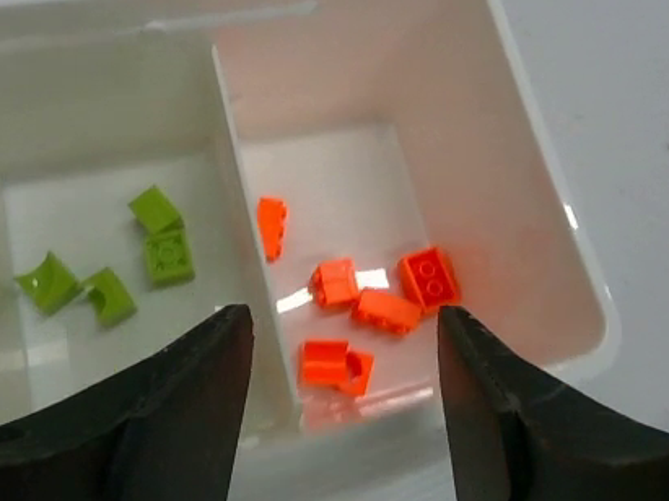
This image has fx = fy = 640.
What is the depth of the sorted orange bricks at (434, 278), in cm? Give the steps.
True size ≈ 2.1 cm
Opposite edges: (403, 289), (454, 272)
Apparent size = √((454 - 403)² + (289 - 272)²) = 54 px
Depth = focal length × true size / apparent size = 640 × 2.1 / 54 = 24.9 cm
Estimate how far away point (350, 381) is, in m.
0.236
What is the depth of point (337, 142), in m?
0.278
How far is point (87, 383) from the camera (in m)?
0.230
